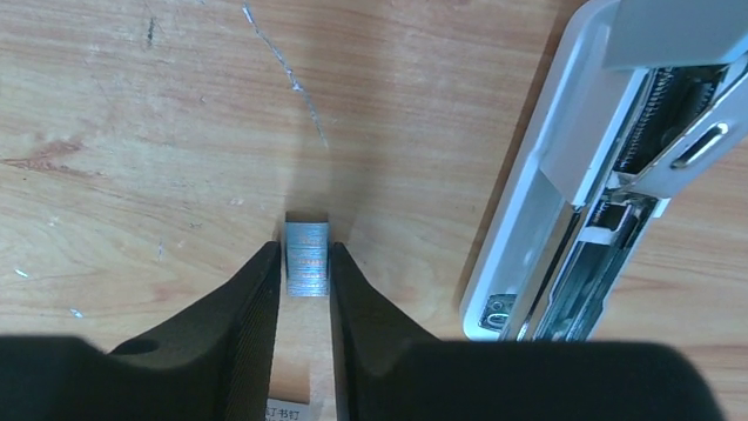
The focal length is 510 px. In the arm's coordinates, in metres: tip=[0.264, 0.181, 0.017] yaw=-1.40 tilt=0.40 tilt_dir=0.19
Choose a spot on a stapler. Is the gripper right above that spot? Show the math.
Stapler: at (689, 52)
Spot straight below the gripper: (303, 251)
Gap right in the picture ≈ 0.066 m
Gap up in the picture ≈ 0.067 m
Picture right, in the arm's axes = (cos(yaw), sin(yaw)) = (cos(-1.40), sin(-1.40)) = (0.170, -0.985)
Picture up, in the arm's axes = (-sin(yaw), cos(yaw)) = (0.985, 0.170)
Move = gap right × picture right + gap up × picture up = 0.066 × (0.170, -0.985) + 0.067 × (0.985, 0.170) = (0.077, -0.054) m
New position = tip + move = (0.264, 0.181) + (0.077, -0.054) = (0.341, 0.127) m
Length of the move = √(0.077² + (-0.054)²) = 0.094 m
Lined up (within 0.02 m)? 0.094 ≥ 0.02, so no
